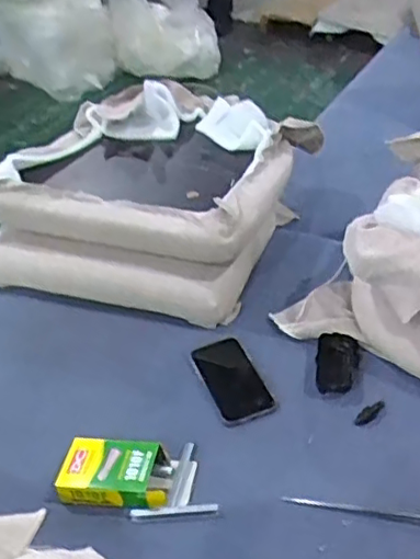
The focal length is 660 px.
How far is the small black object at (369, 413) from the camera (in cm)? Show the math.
Edges: (353, 423), (385, 403)
Physical size ~ 5.0 cm
Size in pixels = sqrt((385 - 353)**2 + (423 - 403)**2) = 38 px
Depth = focal length * physical size / size in pixels = 660 * 5.0 / 38 = 86.8 cm
